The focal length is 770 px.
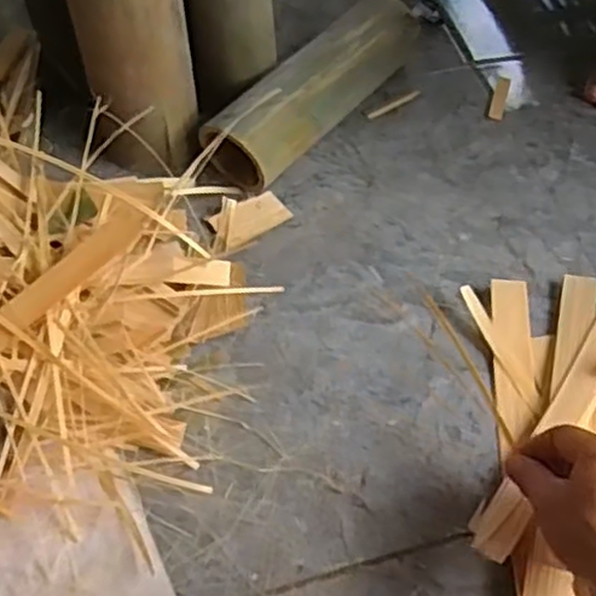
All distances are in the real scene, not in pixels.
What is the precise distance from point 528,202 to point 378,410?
0.931 feet

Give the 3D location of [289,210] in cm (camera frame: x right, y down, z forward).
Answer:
(-0.8, -8.7, 76.3)

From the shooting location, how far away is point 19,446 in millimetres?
599

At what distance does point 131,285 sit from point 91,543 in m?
0.193

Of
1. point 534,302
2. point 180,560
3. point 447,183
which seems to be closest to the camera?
point 180,560

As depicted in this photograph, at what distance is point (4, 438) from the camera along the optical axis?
59.5cm

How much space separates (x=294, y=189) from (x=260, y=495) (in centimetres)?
31.2

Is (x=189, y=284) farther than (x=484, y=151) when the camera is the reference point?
No

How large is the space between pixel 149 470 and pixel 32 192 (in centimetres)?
25.2

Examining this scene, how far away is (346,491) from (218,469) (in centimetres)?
10.2

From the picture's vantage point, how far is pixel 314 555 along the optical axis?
0.595 m

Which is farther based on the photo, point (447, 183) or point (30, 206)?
point (447, 183)

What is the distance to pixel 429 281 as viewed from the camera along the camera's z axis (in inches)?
28.41

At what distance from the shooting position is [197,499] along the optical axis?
60.8 cm

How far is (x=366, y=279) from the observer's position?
72.8cm

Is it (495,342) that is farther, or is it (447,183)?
(447,183)

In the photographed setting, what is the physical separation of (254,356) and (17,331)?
0.195 meters

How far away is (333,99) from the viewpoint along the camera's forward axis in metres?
0.793

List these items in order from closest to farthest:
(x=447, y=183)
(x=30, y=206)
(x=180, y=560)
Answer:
(x=180, y=560) < (x=30, y=206) < (x=447, y=183)

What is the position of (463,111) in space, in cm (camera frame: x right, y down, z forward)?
(18.4, -20.6, 84.0)

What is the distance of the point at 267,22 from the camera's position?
0.758m

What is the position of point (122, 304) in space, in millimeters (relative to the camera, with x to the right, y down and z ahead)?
(-140, 4, 625)

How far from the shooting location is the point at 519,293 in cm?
70.7
